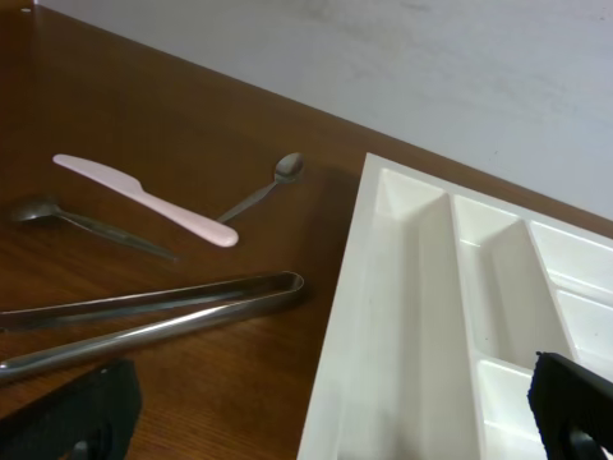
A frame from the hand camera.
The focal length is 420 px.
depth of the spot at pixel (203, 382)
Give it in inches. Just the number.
9.9

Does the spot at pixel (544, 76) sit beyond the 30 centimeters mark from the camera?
Yep

